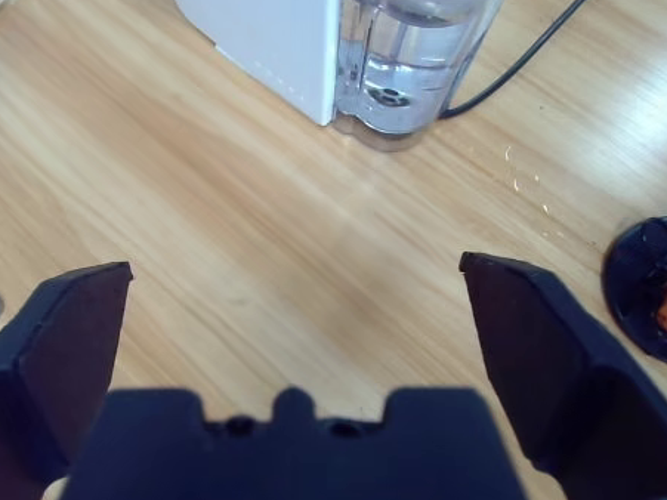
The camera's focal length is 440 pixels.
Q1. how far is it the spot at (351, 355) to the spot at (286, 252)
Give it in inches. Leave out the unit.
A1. 3.6

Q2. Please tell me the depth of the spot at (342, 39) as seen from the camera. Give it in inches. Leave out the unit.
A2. 11.4

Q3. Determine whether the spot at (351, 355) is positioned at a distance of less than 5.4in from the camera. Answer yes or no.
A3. no

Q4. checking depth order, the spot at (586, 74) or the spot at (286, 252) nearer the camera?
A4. spot at (286, 252)

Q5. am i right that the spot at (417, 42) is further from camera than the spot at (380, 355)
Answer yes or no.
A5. no

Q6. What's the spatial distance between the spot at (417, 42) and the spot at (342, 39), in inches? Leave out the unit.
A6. 2.0

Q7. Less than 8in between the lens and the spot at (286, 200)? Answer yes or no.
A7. no

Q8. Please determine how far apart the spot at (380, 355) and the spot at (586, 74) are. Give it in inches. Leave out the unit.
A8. 11.6

